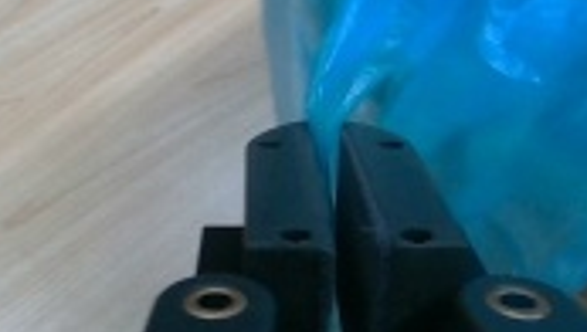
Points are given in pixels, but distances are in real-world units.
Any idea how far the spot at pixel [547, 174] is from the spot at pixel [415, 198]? Roughly 0.053 m in a straight line.
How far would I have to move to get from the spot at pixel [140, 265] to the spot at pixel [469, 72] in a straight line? Close to 0.209 m.
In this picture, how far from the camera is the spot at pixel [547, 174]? It's 0.131 m away.
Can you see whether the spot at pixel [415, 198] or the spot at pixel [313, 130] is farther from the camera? The more distant is the spot at pixel [313, 130].
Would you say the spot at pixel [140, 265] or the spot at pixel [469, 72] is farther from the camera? Looks like the spot at pixel [140, 265].
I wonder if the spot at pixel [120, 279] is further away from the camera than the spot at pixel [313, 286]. yes
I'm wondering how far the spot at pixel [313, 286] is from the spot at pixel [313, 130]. Close to 0.040 m.
